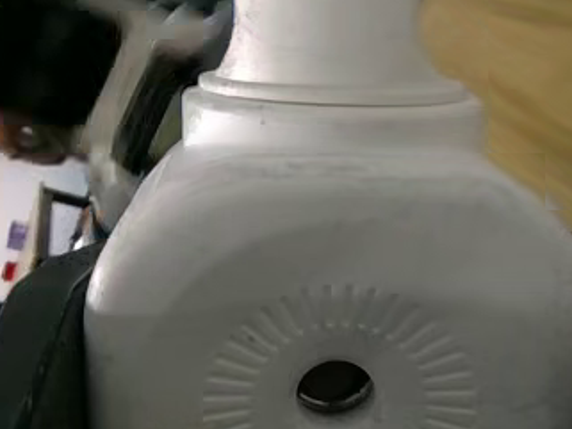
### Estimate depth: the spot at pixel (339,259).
72 mm

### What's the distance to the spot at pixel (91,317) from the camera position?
74 mm

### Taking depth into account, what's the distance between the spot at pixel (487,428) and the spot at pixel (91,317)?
44 mm

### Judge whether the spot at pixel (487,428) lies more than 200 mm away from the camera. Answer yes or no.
no

